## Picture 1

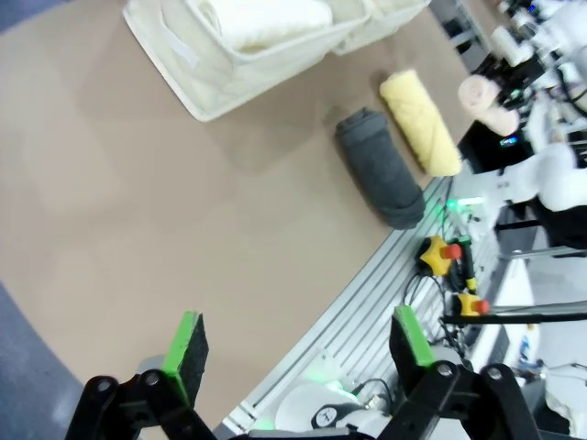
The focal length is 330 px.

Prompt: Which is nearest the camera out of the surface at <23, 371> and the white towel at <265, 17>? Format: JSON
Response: {"value": "white towel at <265, 17>"}

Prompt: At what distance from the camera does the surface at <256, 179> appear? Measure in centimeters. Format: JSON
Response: {"value_cm": 44.1}

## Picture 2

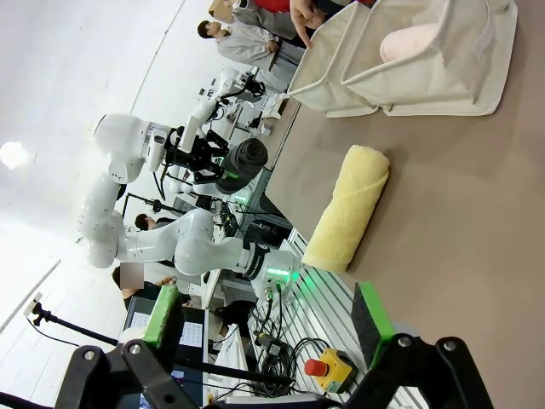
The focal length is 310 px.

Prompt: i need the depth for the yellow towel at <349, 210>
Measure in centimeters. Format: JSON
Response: {"value_cm": 48.3}

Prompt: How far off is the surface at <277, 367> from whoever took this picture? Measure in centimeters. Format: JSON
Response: {"value_cm": 87.4}

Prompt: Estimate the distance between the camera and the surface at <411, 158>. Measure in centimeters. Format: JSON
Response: {"value_cm": 45.7}

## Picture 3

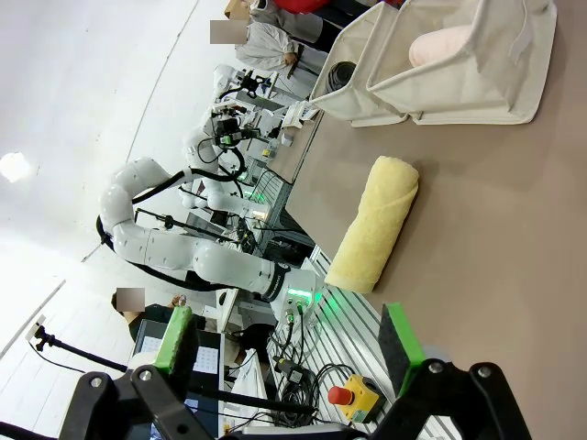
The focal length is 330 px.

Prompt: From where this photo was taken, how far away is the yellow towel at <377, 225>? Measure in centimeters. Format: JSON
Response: {"value_cm": 48.2}

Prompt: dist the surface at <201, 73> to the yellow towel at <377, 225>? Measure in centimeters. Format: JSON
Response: {"value_cm": 453.1}

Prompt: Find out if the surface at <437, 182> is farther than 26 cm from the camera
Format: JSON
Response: {"value": true}

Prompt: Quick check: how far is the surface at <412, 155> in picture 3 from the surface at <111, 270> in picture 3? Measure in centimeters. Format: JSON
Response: {"value_cm": 434.8}

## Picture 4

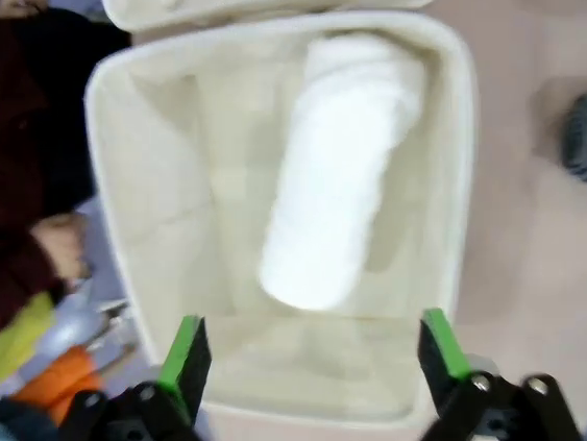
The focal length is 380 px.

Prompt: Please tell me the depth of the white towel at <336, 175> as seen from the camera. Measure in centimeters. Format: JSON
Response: {"value_cm": 24.4}

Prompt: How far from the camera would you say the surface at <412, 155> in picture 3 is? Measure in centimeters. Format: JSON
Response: {"value_cm": 54.8}

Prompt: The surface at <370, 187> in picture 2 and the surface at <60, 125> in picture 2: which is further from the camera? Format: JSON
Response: {"value": "surface at <60, 125> in picture 2"}

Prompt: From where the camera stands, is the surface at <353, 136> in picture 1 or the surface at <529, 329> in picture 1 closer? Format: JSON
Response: {"value": "surface at <353, 136> in picture 1"}

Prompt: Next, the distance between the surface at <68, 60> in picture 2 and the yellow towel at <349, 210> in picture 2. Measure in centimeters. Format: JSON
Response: {"value_cm": 502.0}

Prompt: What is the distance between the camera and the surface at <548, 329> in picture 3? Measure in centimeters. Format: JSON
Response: {"value_cm": 23.2}

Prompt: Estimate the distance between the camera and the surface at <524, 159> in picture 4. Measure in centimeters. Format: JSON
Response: {"value_cm": 28.3}

